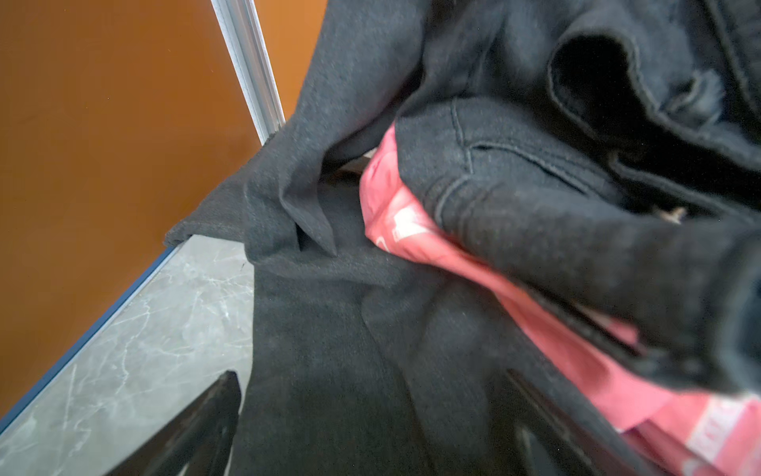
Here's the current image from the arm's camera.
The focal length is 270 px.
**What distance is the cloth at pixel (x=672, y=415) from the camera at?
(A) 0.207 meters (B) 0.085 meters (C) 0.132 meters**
B

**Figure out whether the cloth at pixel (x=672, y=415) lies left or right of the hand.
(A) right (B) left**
A

